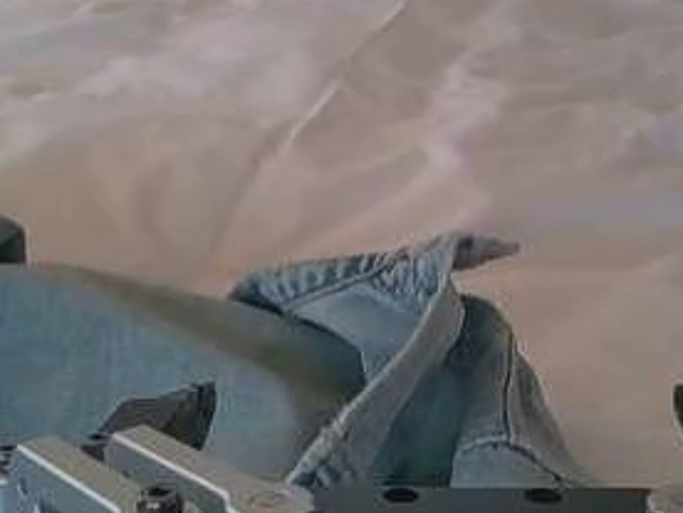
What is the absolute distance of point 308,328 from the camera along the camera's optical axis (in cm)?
42.4

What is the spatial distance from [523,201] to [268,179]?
0.167m

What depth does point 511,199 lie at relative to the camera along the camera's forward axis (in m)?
0.609

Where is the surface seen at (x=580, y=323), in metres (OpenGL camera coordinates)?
(0.126, -0.035, -0.506)

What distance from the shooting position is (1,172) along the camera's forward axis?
61.6cm

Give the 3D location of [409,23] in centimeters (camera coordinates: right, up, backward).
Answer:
(7.3, 25.0, -102.2)

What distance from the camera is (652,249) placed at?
0.586 metres

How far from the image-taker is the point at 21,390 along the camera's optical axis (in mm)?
402

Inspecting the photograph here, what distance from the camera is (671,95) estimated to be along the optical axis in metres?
0.883

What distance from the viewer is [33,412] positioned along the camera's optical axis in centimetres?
39.9

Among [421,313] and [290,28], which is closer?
[421,313]

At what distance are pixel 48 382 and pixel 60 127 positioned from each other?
315 mm

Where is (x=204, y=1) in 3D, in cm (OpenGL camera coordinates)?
(-15.9, 29.7, -111.9)

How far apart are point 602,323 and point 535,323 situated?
0.117ft

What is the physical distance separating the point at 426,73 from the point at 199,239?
1.203ft

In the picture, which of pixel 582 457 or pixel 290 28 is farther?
pixel 290 28

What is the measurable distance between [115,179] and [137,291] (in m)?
0.214

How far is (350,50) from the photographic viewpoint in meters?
0.888

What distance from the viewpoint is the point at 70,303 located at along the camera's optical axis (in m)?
0.406

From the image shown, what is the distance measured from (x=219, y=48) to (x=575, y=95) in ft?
1.093
